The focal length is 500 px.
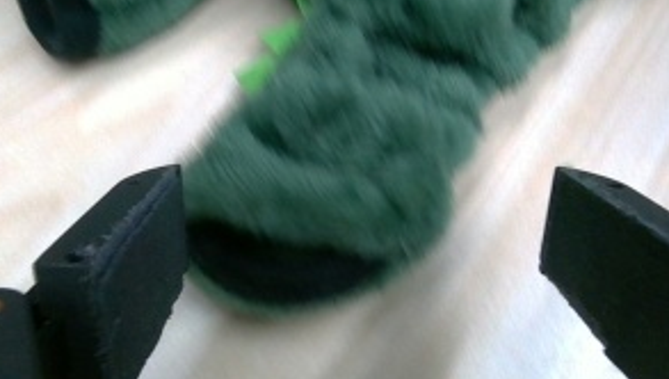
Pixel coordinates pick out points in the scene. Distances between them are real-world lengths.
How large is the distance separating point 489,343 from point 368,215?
0.157ft

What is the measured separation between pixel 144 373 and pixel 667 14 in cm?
21.3

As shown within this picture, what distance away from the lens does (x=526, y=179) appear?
148 mm

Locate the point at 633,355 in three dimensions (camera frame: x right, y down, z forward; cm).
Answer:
(4.6, 2.5, 7.8)

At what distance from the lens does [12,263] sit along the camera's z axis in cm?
12.5

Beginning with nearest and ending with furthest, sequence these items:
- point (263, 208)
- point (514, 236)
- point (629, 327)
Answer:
1. point (629, 327)
2. point (263, 208)
3. point (514, 236)

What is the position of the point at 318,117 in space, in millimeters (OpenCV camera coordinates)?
(-4, -17, 118)

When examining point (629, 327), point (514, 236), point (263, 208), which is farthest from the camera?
point (514, 236)

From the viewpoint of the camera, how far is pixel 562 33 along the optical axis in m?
0.158

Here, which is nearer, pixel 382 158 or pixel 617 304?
pixel 617 304

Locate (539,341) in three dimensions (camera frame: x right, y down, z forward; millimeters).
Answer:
(51, 38, 127)

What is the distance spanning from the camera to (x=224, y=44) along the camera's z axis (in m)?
0.162

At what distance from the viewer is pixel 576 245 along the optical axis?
9.0 cm

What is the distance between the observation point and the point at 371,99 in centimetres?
12.1

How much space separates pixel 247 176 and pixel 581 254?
67 mm

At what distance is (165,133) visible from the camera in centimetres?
14.6

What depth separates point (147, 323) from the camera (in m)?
0.076

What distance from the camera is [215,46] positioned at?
0.162 metres

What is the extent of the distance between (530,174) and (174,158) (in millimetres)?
105

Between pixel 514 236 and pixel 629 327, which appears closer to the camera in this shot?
pixel 629 327

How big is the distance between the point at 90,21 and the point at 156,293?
3.89 inches

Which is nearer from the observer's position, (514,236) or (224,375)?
(224,375)
